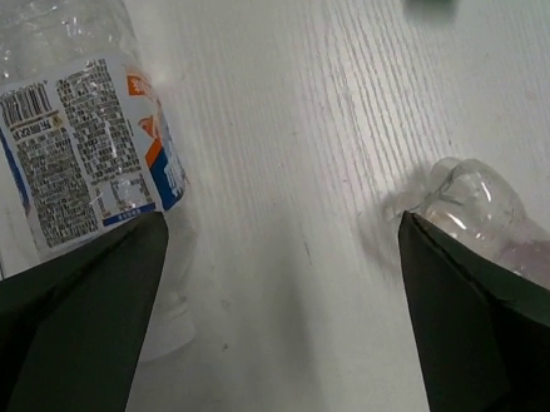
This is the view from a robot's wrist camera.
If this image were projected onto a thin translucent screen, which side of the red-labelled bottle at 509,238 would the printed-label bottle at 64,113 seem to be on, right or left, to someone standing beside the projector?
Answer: left
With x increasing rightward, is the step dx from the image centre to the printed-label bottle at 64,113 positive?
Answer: no
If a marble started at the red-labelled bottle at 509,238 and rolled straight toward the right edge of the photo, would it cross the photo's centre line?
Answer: no
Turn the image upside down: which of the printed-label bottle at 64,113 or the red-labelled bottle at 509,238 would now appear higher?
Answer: the red-labelled bottle
